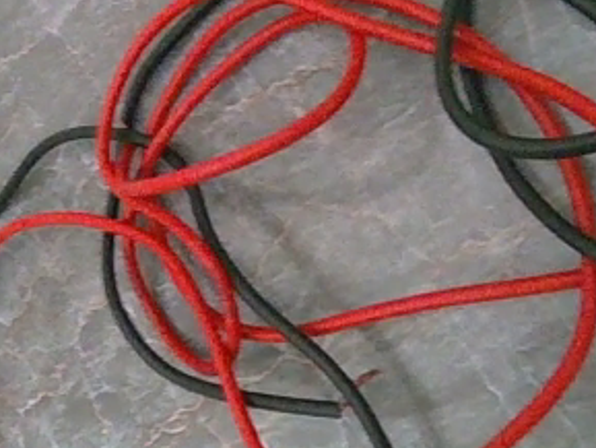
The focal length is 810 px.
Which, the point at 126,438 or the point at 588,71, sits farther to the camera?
the point at 126,438

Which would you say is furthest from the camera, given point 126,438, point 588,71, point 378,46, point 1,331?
point 1,331

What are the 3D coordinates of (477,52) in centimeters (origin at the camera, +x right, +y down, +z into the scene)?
(3.2, -3.0, 14.3)

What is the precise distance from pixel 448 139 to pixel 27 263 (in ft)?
0.417

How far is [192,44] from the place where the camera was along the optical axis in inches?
7.47

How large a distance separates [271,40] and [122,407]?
98 mm

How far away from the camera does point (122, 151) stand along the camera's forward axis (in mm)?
195

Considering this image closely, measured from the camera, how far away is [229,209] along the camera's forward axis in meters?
0.184

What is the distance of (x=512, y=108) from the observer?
148 millimetres

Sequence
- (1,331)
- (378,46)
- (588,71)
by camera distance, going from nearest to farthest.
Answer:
(588,71) < (378,46) < (1,331)

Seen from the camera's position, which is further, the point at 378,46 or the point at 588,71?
the point at 378,46

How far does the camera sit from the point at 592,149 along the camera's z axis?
0.121 m

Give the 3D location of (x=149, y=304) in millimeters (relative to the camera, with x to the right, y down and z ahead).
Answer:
(-36, 19, 192)

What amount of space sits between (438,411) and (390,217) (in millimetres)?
39

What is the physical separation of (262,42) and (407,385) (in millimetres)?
79

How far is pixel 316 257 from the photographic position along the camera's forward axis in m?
0.171

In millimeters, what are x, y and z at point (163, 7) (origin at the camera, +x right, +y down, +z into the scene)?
(-33, -52, 195)

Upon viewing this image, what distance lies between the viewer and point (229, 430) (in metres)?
0.183

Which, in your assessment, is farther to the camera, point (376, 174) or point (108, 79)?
point (108, 79)

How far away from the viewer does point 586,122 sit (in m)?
0.139

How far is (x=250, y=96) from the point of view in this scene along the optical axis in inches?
7.12

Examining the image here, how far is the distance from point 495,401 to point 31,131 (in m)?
0.145
